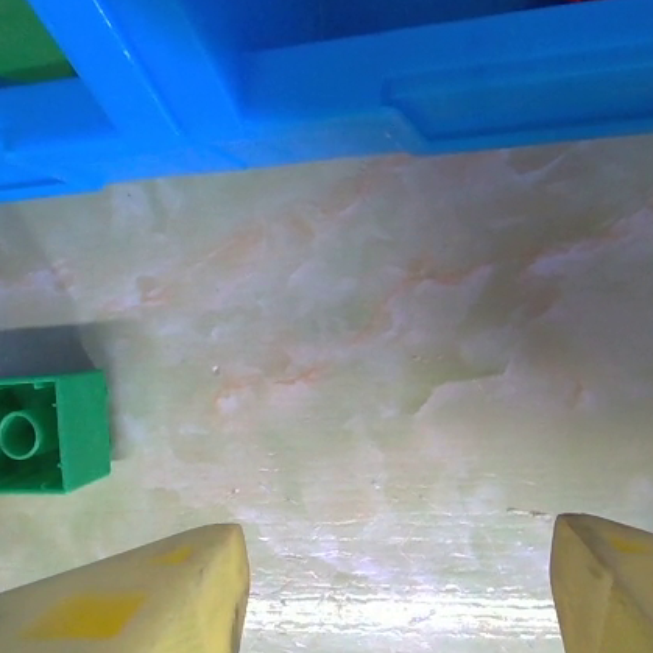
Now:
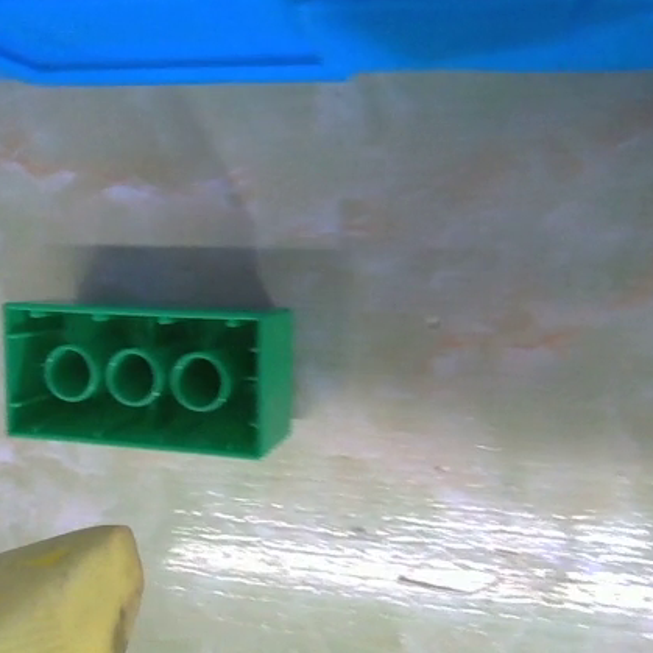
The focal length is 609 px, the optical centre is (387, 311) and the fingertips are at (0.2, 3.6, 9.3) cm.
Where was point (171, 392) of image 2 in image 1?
out of view
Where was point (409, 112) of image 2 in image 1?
[183, 204]
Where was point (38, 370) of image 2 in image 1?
out of view
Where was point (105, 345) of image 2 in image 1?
out of view
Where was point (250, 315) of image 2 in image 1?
[53, 378]
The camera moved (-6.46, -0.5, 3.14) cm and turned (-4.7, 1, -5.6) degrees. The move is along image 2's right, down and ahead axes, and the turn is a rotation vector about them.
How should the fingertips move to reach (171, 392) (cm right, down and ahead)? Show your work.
Match in image 1: out of view, so can't triangulate
Depth ≈ 14.1 cm
Right of the camera = (x − centre x) × depth ÷ focal length = (171 − 387) × 14.1 ÷ 609 = -5.0 cm
Down from the camera = (y − centre y) × depth ÷ focal length = (392 − 311) × 14.1 ÷ 609 = 1.9 cm
From the fingertips = (right, down, depth) − fingertips = (-5.0, 1.9, 14.1) − (0.2, 3.6, 9.3) = (-5.2, -1.7, 4.8) cm
If I closed now, would that point be between the fingertips? no
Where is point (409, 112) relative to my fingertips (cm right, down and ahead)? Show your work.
Match in image 1: (183, 204)
Lens distortion: small
With the camera's turn undone = (183, 204) rotated by (4.7, -1, 5.6) degrees = (181, 130)
Shift in x = 181 − 409 = -228 px
Pixels from centre = 181 − 387 = -206 px
Depth = (focal length × move right − pixels from centre × move ahead) ÷ shift = (609 × (-6.46) − (-206) × 3.14) ÷ (-228) = (-3934.14 − (-646.84)) ÷ (-228) = -3287.3 ÷ (-228) = 14.4 cm
Right of the camera = (x − centre x) × depth ÷ focal length = (409 − 387) × 14.4 ÷ 609 = 0.5 cm
Down from the camera = (y − centre y) × depth ÷ focal length = (112 − 311) × 14.4 ÷ 609 = -4.7 cm
From the fingertips = (right, down, depth) − fingertips = (0.5, -4.7, 14.4) − (0.2, 3.6, 9.3) = (0.3, -8.3, 5.1) cm
If I closed now, would that point be between the fingertips? no
